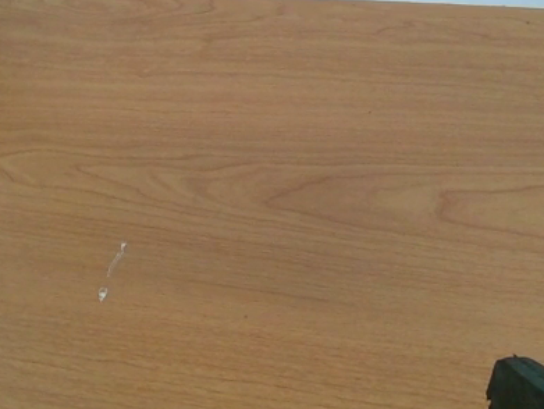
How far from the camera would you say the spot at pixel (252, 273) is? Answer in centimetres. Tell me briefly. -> In this image, the depth of the spot at pixel (252, 273) is roughly 32.3 centimetres.
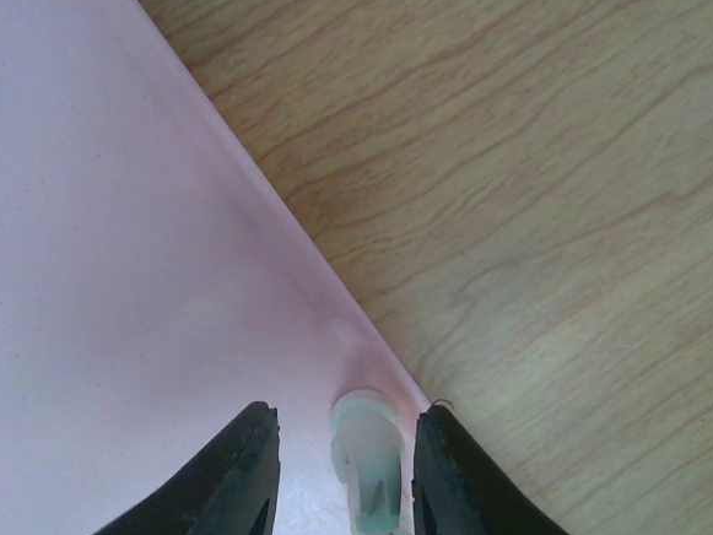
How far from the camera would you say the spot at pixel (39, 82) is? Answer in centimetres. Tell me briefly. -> In this image, the depth of the spot at pixel (39, 82) is roughly 11.3 centimetres.
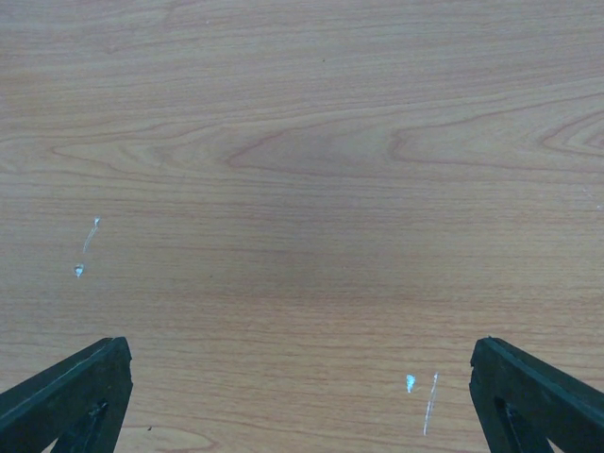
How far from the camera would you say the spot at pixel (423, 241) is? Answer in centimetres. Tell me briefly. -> In this image, the depth of the spot at pixel (423, 241) is roughly 21.3 centimetres.
